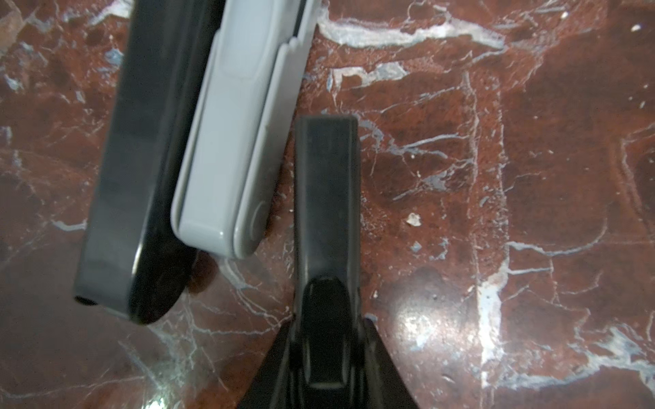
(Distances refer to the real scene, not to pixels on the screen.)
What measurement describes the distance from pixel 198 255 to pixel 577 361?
0.588 feet

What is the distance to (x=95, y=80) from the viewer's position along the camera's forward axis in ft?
0.373

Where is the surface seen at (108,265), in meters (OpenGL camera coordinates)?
(-0.077, -0.021, -0.081)

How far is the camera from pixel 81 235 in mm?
114

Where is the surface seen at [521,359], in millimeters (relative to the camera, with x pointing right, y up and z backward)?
(88, -66, -103)

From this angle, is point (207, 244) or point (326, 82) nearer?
point (207, 244)

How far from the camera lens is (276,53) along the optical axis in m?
0.079

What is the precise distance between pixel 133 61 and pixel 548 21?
0.170m

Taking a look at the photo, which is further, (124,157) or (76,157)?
(76,157)

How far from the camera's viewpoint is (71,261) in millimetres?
114

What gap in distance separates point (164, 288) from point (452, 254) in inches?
4.88

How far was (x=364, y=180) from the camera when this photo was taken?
0.107m

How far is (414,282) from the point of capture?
10.6 centimetres

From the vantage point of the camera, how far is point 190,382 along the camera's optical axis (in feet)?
0.364

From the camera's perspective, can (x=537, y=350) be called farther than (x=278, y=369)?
Yes

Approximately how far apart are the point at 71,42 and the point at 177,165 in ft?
0.337

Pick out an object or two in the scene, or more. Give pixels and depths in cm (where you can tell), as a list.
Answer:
- dark grey plier [326, 169]
- black plier [134, 177]: 8.0 cm
- light grey plier [226, 142]: 7.9 cm

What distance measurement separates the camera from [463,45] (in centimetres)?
10.5
